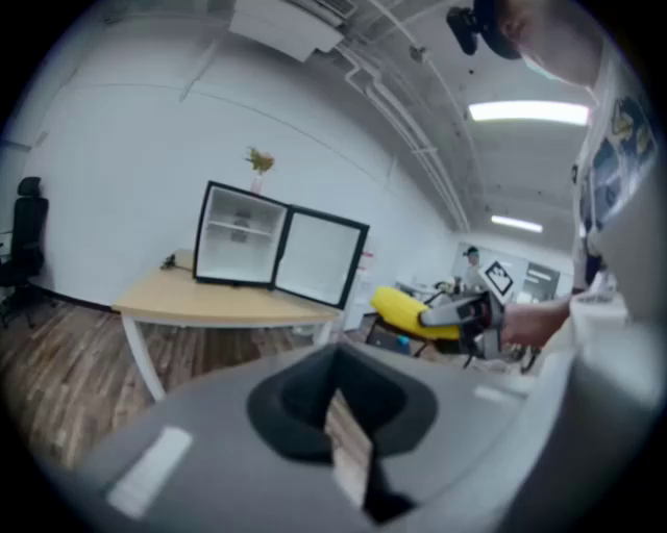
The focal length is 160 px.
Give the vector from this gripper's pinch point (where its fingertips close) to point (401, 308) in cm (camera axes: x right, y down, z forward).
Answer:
(9.1, 1.0, 10.9)

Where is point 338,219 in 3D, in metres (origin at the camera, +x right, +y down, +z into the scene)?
(0.017, -0.226, 0.735)

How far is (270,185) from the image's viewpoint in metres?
1.32

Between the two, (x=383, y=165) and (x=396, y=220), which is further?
(x=396, y=220)

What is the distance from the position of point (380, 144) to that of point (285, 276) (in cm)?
239.8

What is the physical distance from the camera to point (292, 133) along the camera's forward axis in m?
1.28

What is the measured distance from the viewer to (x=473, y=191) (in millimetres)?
3164

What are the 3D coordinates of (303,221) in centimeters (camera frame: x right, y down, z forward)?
(-15.3, -22.3, 75.4)

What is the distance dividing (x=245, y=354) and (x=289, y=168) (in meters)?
1.77

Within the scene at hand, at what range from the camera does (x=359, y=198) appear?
1964mm

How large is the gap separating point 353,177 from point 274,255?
1583 millimetres

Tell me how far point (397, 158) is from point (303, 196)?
1.84 meters

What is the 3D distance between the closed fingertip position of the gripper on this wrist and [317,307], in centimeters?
73.7

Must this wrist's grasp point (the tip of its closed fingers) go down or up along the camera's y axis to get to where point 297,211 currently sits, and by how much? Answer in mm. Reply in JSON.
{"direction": "up", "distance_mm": 325}

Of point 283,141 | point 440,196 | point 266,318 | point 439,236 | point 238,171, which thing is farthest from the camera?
point 439,236

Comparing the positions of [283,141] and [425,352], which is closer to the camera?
[283,141]

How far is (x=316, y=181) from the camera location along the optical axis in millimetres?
1576

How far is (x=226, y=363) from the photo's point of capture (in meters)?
0.97

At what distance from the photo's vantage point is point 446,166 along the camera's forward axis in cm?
245.1

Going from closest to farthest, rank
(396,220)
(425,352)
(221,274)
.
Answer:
(221,274) → (425,352) → (396,220)

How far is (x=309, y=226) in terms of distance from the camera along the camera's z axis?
0.76 meters

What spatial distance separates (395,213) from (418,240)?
1100mm

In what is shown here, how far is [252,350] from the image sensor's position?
1213 millimetres

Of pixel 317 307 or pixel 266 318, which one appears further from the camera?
pixel 317 307

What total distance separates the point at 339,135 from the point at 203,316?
213.5 cm

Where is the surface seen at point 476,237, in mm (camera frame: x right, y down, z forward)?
(4303, -859, 3770)

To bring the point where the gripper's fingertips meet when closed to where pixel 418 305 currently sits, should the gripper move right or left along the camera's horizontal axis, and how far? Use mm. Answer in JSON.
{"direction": "right", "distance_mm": 120}
